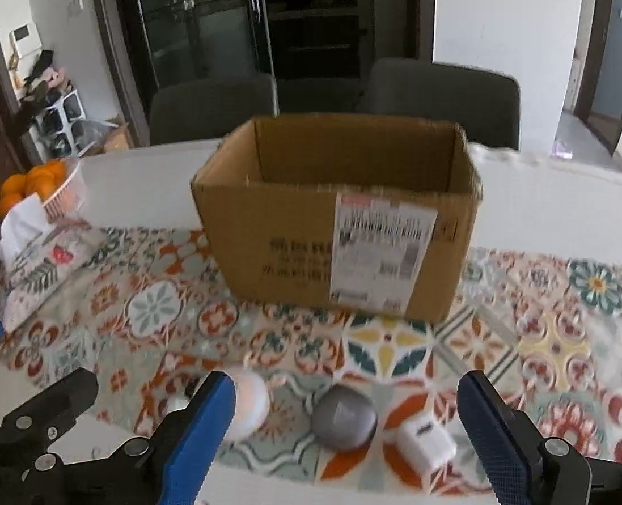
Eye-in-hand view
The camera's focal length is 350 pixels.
Q: Please compute the straight-line distance between the charger cube seen at (x=423, y=446) and the grey speaker seen at (x=344, y=420).
Options: 4 cm | 2 cm | 7 cm
A: 7 cm
Q: what's the gap in depth from point (x=435, y=339) to point (x=165, y=322)
Options: 3 cm | 6 cm
A: 6 cm
Q: I'd like the distance from the camera to the grey speaker seen at (x=344, y=420).
Options: 12 cm | 6 cm | 25 cm
A: 25 cm
Q: closer to camera: the charger cube seen at (x=423, y=446) or point (x=264, y=443)?
Options: point (x=264, y=443) | the charger cube seen at (x=423, y=446)
A: the charger cube seen at (x=423, y=446)
Q: What is the direct line distance between point (x=264, y=443) and point (x=415, y=460)?
Options: 13 cm | 37 cm | 22 cm
A: 13 cm
Q: Quick check: how far is point (x=621, y=151) from point (x=165, y=322)?
Options: 666 cm | 312 cm
A: 312 cm
Q: how far past point (x=415, y=460) is point (x=367, y=64), depth-wise
Options: 55 cm | 36 cm | 85 cm | 130 cm
A: 130 cm
Q: Quick one: depth of point (x=621, y=151)?
Options: 111 cm | 186 cm | 67 cm
A: 186 cm
